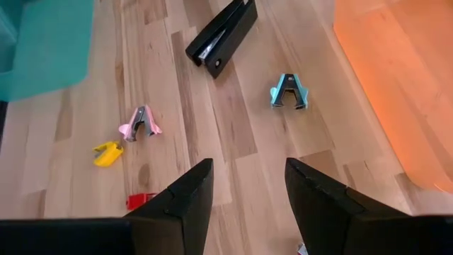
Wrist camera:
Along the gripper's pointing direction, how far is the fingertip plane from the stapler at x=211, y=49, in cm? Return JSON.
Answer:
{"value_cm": 24.5}
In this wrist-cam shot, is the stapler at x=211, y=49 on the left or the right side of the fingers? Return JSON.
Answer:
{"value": "left"}
